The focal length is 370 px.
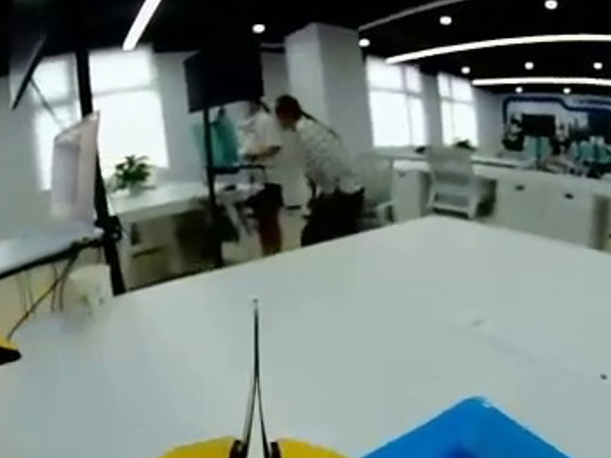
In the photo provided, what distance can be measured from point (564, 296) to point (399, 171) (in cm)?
225.4

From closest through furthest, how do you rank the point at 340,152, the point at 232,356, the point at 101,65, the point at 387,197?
the point at 232,356, the point at 340,152, the point at 387,197, the point at 101,65

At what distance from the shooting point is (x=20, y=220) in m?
3.28

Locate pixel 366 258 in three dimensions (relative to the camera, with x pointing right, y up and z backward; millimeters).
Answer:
(127, -60, -755)

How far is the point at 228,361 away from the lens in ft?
1.33

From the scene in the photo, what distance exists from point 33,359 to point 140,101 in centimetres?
424.4

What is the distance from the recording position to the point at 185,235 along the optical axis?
2748 mm

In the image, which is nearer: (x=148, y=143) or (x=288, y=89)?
(x=148, y=143)

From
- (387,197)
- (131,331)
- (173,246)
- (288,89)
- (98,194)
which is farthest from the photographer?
(288,89)

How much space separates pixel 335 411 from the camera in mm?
314

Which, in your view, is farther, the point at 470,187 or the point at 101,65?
the point at 101,65

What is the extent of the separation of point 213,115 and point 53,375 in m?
1.60

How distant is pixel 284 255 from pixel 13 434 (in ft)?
2.08

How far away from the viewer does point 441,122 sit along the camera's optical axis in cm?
585.6

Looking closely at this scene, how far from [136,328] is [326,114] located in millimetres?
3839

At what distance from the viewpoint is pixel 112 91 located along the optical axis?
3717 millimetres

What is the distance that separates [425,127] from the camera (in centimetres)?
572.0

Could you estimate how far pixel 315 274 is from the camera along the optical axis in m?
0.68

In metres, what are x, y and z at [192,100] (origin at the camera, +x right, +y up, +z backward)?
(-0.596, 0.719, -1.867)

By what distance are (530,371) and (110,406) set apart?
46.0 cm

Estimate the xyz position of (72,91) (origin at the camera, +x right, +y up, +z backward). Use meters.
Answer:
(-2.615, 1.686, -3.442)

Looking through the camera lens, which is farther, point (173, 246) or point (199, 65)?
point (173, 246)

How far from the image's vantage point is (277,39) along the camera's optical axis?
444.4 centimetres
